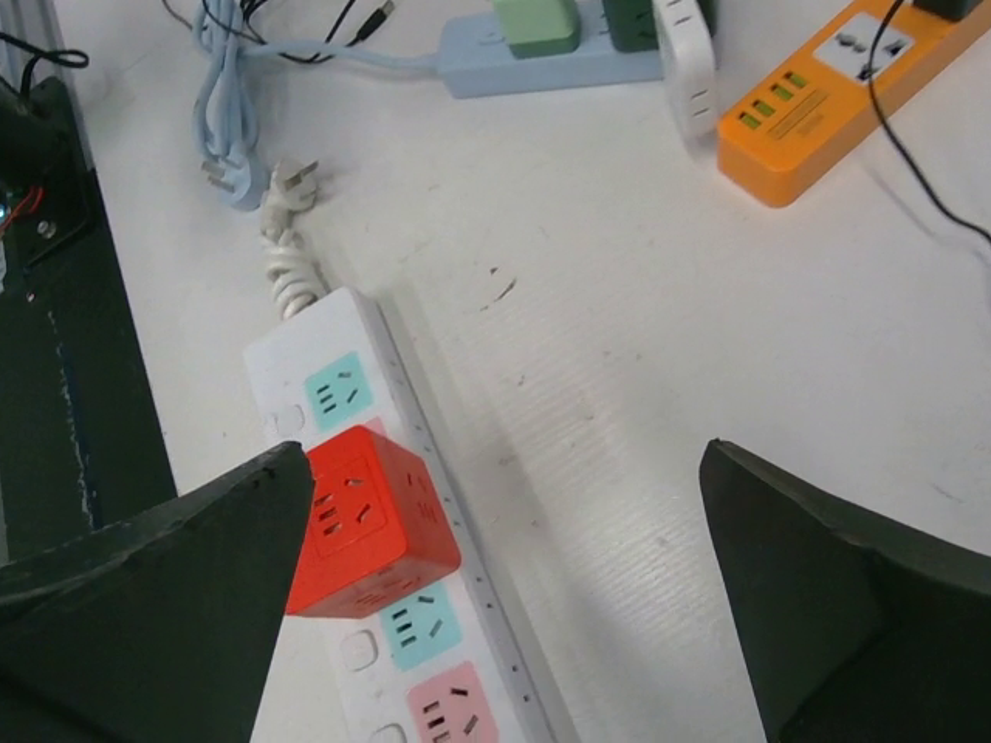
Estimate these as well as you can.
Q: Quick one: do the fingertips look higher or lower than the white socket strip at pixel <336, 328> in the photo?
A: Lower.
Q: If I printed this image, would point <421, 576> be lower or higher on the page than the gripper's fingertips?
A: Lower.
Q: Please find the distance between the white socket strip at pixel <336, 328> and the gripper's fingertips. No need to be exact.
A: Roughly 24 centimeters.
